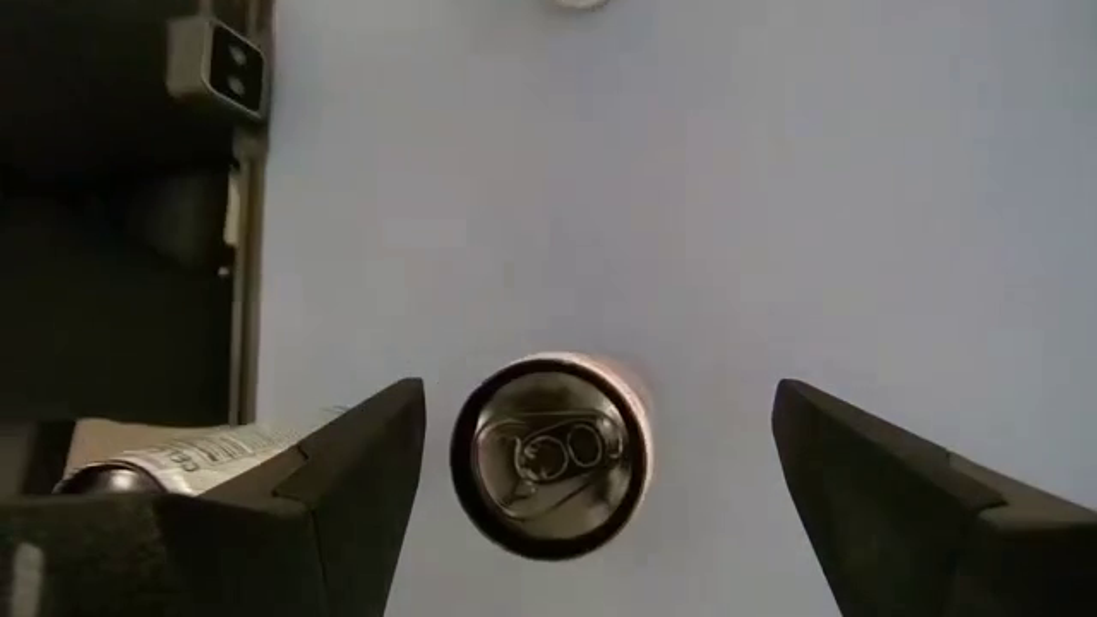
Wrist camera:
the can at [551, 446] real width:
0.056 metres
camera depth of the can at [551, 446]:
0.155 metres
